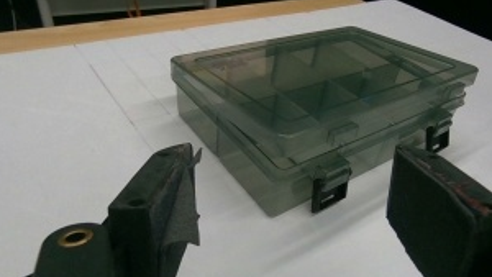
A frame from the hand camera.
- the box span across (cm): 20.4
